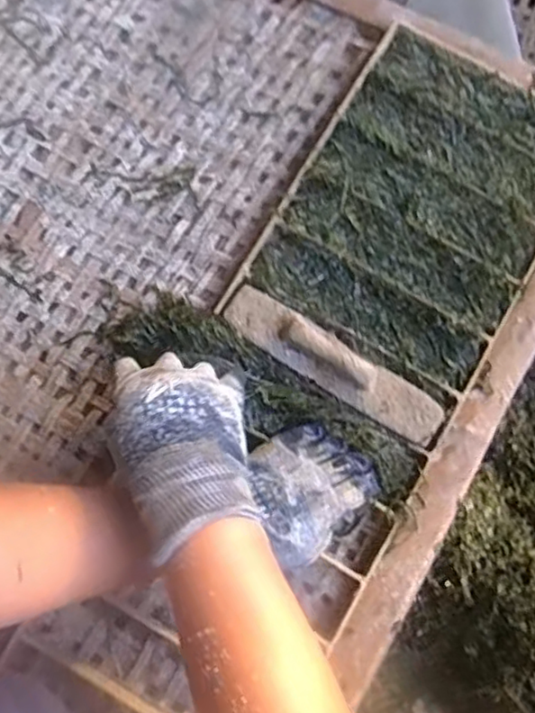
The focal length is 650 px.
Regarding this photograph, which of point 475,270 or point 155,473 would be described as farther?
point 475,270

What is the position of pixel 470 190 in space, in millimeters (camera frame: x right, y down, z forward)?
(190, -155, 617)

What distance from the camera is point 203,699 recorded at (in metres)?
0.327

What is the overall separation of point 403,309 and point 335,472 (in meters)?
0.167

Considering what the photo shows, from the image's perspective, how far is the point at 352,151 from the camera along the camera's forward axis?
62.4 centimetres

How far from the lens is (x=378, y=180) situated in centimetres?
61.7

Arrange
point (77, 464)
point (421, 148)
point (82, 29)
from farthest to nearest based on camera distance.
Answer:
point (82, 29), point (421, 148), point (77, 464)

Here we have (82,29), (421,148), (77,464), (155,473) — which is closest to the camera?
(155,473)

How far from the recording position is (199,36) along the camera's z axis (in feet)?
2.298

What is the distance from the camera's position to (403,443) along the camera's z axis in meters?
0.554

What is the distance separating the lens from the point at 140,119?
68.0 centimetres

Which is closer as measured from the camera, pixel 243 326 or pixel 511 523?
pixel 243 326

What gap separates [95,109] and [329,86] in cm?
24.0

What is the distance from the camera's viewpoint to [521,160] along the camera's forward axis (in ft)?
2.055

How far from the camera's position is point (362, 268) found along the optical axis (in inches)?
23.48

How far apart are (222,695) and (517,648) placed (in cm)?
35.9

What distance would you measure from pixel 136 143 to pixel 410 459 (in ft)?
1.366

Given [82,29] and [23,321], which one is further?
[82,29]

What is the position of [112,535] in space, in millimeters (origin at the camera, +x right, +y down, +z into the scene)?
(-100, 115, 410)

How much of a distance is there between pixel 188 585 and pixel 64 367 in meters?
0.308

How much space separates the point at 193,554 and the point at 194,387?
0.120 meters

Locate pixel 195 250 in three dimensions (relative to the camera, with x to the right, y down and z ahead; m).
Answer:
(-0.068, -0.100, 0.623)

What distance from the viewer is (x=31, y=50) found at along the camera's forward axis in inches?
27.72
